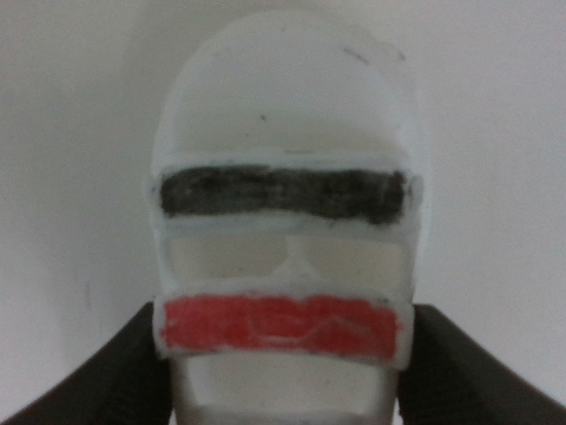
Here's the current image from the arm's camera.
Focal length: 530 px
Between the spot at x=539, y=377 and the spot at x=211, y=334, what's closest to the camera?
A: the spot at x=539, y=377
B: the spot at x=211, y=334
B
For my depth test, please say which of the spot at x=228, y=338 and the spot at x=533, y=99 is the farther object.
A: the spot at x=533, y=99
B: the spot at x=228, y=338
A
What's the depth of the white shoe @ x=283, y=224 in this frame?
A: 1.7 inches
B: 6.7 inches
C: 3.4 inches
D: 13.4 inches
C
Which would the camera see as farther away: the spot at x=201, y=266 or the spot at x=56, y=50?
A: the spot at x=56, y=50
B: the spot at x=201, y=266
A
Estimate depth: the spot at x=511, y=136.
A: 1.7 inches
B: 7.4 inches
C: 2.8 inches
D: 4.6 inches
D
dist the spot at x=228, y=338 to the white shoe @ x=283, y=224? Use inches.
0.8 inches.
